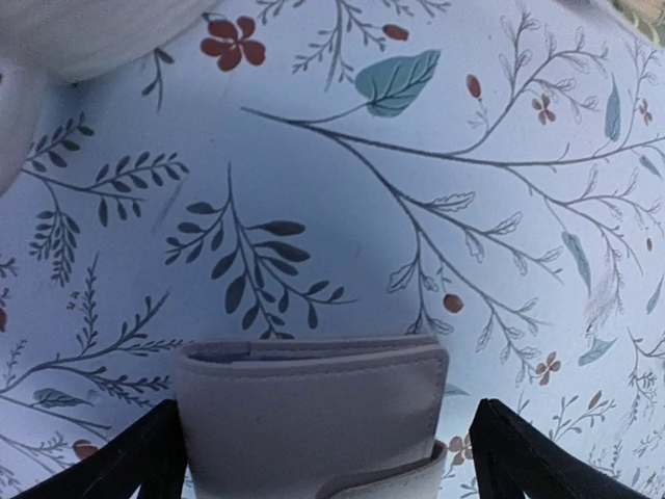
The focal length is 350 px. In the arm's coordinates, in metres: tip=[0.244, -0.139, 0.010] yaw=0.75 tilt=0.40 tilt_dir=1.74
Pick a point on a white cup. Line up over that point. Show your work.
White cup: pixel (73, 51)
Going straight down, the gripper lands at: (330, 423)
Error right in the image: about -0.064 m
Error up in the image: about 0.102 m
Image right, in the arm's axes = (cos(yaw), sin(yaw)) = (cos(0.75), sin(0.75)) = (0.732, 0.682)
Image up, in the arm's axes = (-sin(yaw), cos(yaw)) = (-0.682, 0.732)
Move = error right * image right + error up * image up = -0.064 * (0.732, 0.682) + 0.102 * (-0.682, 0.732) = (-0.116, 0.031) m
Goal = tip + move = (0.244, -0.139) + (-0.116, 0.031) = (0.128, -0.108) m
Distance to move = sqrt((-0.116)^2 + 0.031^2) = 0.120 m
Lined up already (within 0.02 m)? 0.120 >= 0.02, so no
